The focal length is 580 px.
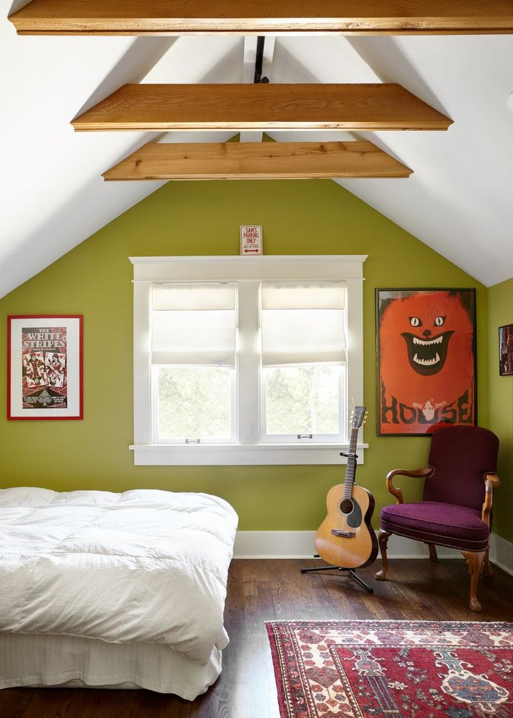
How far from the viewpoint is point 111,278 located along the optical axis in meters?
4.46

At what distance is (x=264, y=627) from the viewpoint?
3.10 m

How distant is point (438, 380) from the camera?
4.42m

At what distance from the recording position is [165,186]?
450 centimetres

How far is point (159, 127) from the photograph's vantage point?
2908mm

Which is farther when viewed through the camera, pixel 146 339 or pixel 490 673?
pixel 146 339

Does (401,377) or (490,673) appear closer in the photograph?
(490,673)

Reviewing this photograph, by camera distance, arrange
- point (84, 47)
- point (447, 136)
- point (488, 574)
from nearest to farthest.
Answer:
point (84, 47)
point (447, 136)
point (488, 574)

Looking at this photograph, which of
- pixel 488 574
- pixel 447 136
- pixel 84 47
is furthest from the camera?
pixel 488 574

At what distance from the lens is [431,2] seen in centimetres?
212

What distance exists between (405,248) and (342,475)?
70.6 inches

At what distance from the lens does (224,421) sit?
448cm

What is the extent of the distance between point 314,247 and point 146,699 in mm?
3200

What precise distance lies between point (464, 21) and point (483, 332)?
2.78 m

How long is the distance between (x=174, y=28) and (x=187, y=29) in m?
0.05

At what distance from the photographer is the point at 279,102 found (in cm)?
295

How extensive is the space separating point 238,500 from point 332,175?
7.91 ft

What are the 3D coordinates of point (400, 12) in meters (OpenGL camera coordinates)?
(0.52, 1.25, -2.11)

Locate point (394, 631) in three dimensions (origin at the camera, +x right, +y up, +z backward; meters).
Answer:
(0.71, -1.41, -3.03)

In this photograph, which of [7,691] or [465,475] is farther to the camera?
[465,475]

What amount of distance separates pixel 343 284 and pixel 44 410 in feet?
8.07

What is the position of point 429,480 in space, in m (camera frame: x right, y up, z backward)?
(1.25, -0.87, -4.21)

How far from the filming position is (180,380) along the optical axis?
4.50m
